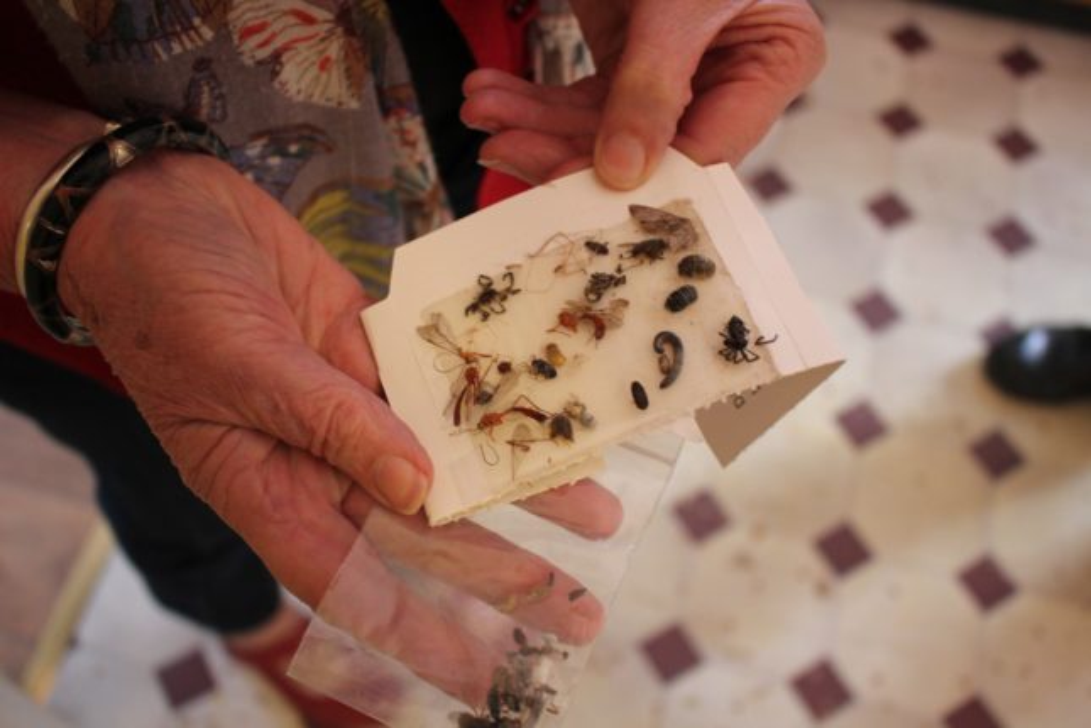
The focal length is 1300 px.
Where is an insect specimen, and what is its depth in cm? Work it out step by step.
Pixel: (462, 363)
Endpoints: (435, 314), (467, 419)
Apparent span = √((467 - 435)² + (419 - 314)²) = 110 px
True span ≈ 2.9 cm
Depth = focal length × true span / apparent span = 1300 × 2.9 / 110 = 34.3 cm
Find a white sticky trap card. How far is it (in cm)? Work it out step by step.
Pixel: (592, 330)
Endpoints: (383, 381), (795, 280)
Apparent span = √((795 - 383)² + (381 - 280)²) = 424 px
True span ≈ 11.2 cm
Depth = focal length × true span / apparent span = 1300 × 11.2 / 424 = 34.3 cm
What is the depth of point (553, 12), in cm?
38.7
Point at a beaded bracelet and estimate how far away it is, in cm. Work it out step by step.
Pixel: (76, 197)
Endpoints: (22, 295), (158, 117)
Apparent span = √((158 - 22)² + (295 - 117)²) = 224 px
True span ≈ 5.4 cm
Depth = focal length × true span / apparent span = 1300 × 5.4 / 224 = 31.3 cm
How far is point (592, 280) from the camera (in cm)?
34.6
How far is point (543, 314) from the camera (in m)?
0.35
